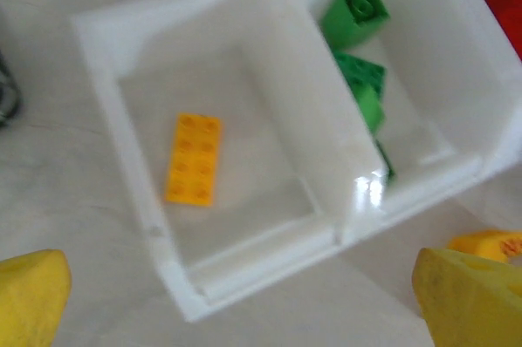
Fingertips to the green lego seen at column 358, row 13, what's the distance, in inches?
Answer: 8.9 inches.
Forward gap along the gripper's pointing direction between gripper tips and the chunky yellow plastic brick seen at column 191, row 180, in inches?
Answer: 5.3 inches.
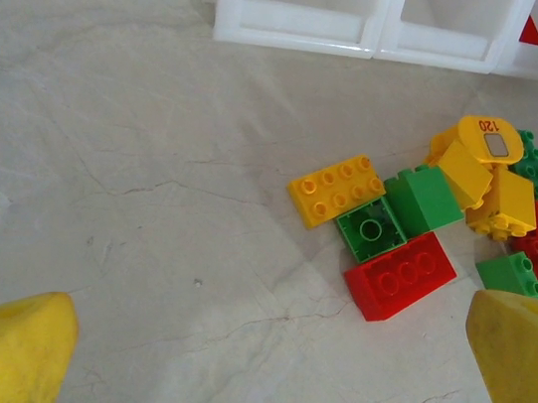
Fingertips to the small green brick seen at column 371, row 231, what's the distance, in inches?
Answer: 6.4 inches.
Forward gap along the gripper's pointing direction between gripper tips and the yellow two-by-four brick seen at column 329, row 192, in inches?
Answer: 5.9 inches.
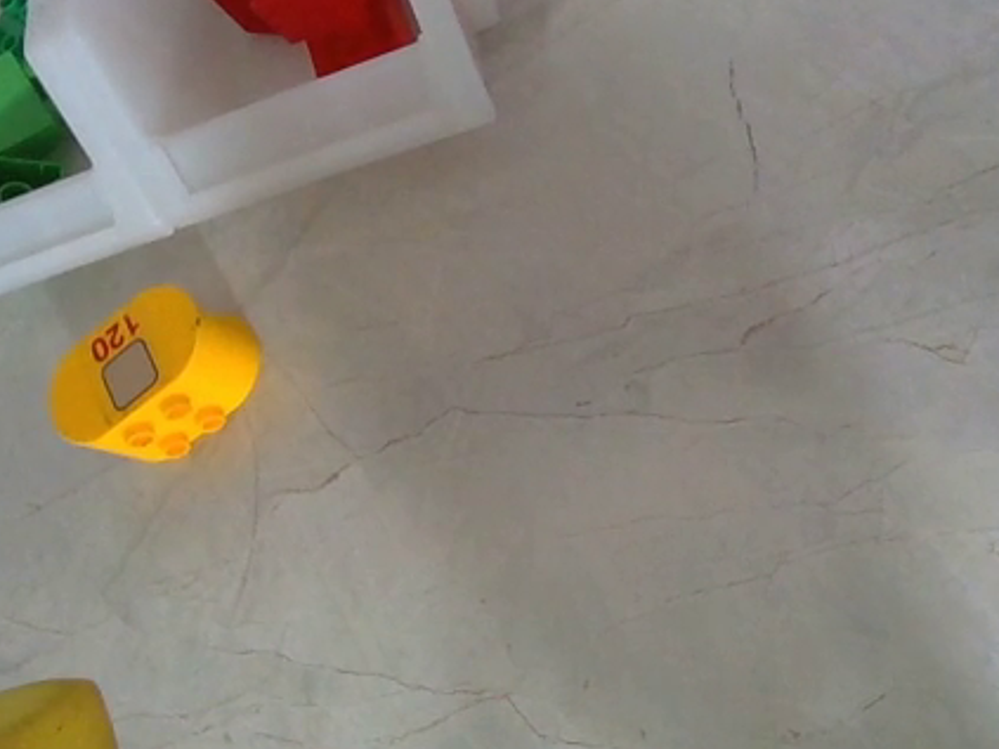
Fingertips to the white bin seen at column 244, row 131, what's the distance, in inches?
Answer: 9.6 inches.
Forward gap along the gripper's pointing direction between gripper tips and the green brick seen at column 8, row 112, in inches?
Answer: 11.5 inches.
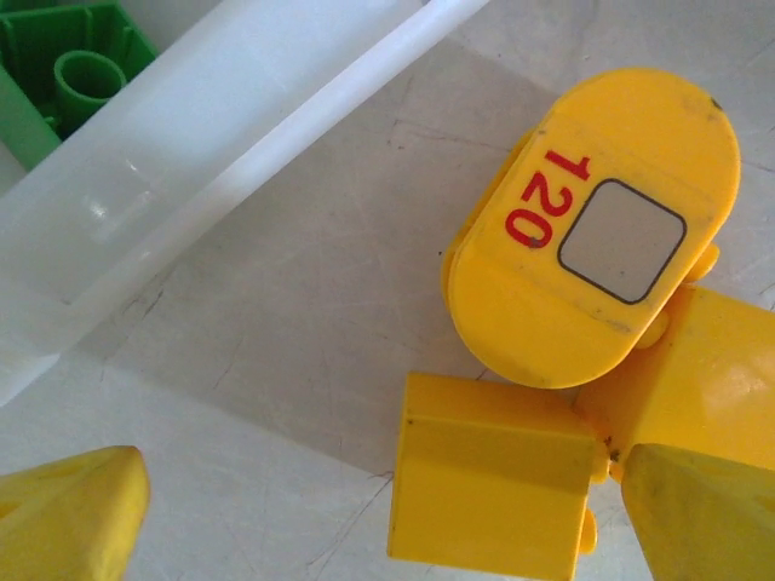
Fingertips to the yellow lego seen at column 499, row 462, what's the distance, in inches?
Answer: 0.9 inches.
